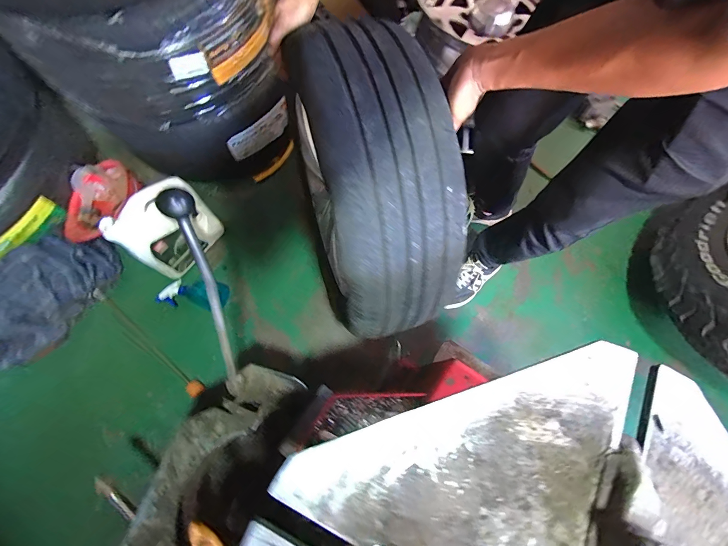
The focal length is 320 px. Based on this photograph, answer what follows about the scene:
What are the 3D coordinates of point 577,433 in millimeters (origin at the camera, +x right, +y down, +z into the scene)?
(230, 173, 349)

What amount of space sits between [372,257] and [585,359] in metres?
0.30

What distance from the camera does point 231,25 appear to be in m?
0.74

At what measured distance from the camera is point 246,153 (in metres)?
1.02

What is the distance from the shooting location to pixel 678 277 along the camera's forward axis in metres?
0.86

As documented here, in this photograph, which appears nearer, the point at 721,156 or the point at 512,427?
the point at 512,427

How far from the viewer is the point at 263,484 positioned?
85.3 cm

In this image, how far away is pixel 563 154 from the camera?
4.412 feet

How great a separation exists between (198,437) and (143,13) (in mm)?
798

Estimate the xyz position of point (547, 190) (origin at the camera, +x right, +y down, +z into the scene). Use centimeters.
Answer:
(36.5, -16.5, 64.5)

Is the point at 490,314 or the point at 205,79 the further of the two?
the point at 490,314

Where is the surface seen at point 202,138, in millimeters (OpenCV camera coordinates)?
(-461, -384, 927)

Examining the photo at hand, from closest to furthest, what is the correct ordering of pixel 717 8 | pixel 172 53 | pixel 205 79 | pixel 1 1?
1. pixel 717 8
2. pixel 1 1
3. pixel 172 53
4. pixel 205 79

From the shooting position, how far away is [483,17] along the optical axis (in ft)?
2.65

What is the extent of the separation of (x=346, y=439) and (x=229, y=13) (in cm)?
89.3

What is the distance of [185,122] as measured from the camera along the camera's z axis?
2.796 ft

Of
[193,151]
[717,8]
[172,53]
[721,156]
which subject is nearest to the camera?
[717,8]

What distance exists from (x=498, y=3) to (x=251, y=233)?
91.3 cm

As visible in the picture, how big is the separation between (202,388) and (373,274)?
26.44 inches

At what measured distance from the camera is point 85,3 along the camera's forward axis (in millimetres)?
566

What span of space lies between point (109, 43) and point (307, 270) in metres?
0.68

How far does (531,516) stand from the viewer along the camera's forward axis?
322 millimetres

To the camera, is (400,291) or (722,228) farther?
(722,228)
